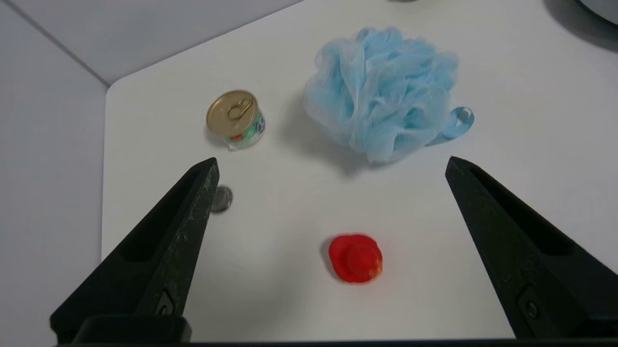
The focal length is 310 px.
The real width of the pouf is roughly 5.2 inches.
